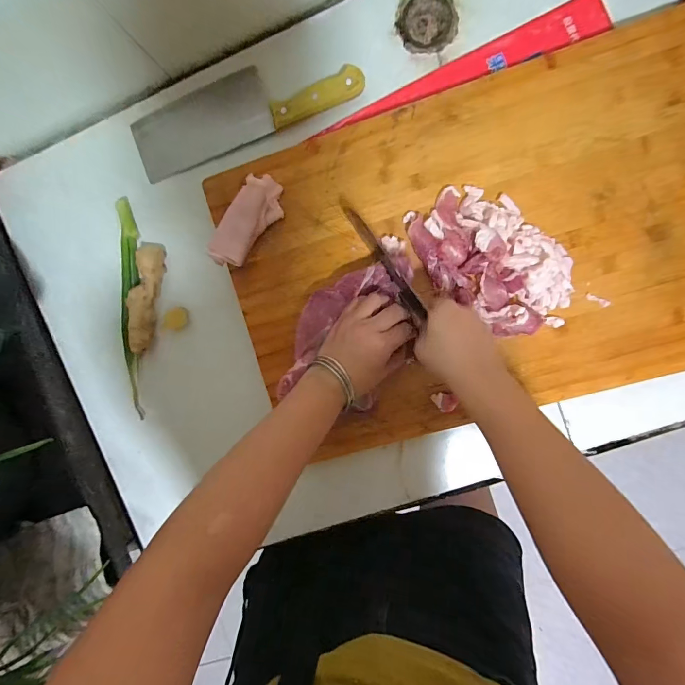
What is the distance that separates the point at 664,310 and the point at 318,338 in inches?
15.01

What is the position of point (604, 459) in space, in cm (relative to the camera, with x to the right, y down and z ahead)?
(75.6, 33.8, 111.9)

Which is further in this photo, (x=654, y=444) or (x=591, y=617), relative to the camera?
(x=654, y=444)

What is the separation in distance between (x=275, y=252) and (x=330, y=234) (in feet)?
0.226

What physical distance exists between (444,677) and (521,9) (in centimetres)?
69.6

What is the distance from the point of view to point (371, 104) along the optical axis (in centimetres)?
46.1

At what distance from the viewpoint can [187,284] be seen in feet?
1.673

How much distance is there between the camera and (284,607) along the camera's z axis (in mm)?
540

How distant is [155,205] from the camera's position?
1.644 feet

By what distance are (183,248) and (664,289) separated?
0.569m

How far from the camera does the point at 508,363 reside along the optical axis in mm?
451

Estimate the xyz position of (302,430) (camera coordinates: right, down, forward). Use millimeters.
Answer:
(-37, 82, 362)

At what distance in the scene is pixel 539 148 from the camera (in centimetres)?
42.3

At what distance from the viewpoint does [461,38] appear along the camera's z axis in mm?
442

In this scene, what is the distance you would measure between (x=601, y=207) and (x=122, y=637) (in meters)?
0.556

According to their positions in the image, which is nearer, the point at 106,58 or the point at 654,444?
the point at 106,58

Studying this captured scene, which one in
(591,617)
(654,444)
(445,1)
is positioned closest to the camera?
(591,617)

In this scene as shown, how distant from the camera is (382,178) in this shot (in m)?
0.438

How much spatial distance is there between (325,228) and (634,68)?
360 millimetres

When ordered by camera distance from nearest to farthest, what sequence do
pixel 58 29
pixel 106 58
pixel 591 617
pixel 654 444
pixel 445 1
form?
pixel 591 617 → pixel 445 1 → pixel 58 29 → pixel 106 58 → pixel 654 444

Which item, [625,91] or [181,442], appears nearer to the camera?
[625,91]

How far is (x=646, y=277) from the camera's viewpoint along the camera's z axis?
1.397 feet

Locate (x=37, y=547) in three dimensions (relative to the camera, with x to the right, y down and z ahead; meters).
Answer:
(-0.386, 0.260, 0.491)
